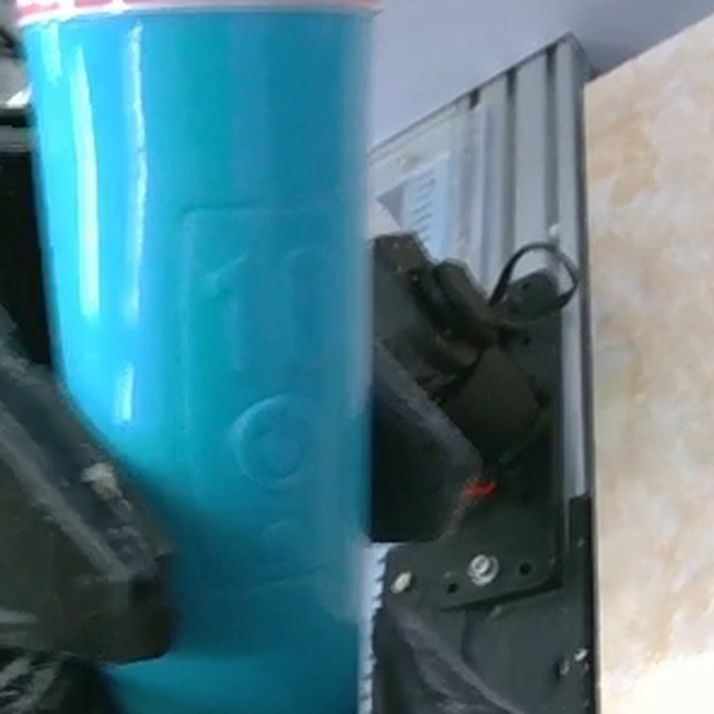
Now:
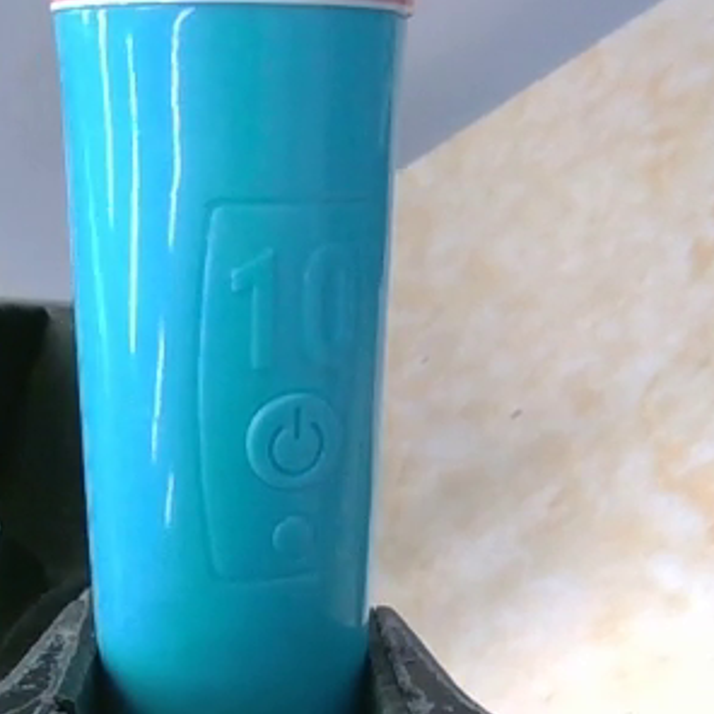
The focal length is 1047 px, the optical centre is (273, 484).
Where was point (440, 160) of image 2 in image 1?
out of view
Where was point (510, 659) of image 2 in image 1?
out of view
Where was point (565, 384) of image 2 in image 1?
out of view
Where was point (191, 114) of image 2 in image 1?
moved
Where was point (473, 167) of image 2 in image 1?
out of view
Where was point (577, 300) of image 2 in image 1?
out of view
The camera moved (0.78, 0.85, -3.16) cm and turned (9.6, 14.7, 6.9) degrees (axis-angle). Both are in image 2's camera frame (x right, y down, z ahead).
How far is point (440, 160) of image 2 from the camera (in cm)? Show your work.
Same point in image 1: out of view, so can't triangulate
Depth: about 68.1 cm
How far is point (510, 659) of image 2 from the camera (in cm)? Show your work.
Same point in image 1: out of view, so can't triangulate
Depth: about 46.1 cm
